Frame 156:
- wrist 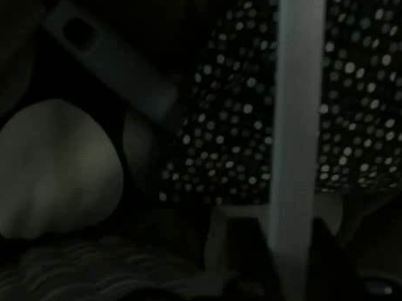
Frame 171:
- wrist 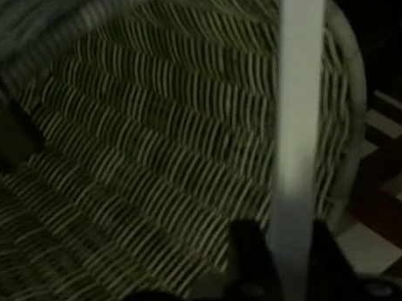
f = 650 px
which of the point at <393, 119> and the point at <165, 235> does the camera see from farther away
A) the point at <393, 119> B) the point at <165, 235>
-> A)
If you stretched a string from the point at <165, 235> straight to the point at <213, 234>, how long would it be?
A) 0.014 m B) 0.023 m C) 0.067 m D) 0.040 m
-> D)
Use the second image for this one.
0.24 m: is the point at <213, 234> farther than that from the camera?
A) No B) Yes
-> B)
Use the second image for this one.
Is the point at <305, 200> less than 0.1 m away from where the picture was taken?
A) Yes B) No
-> B)
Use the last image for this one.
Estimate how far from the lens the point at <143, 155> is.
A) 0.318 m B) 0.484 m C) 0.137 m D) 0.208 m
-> B)
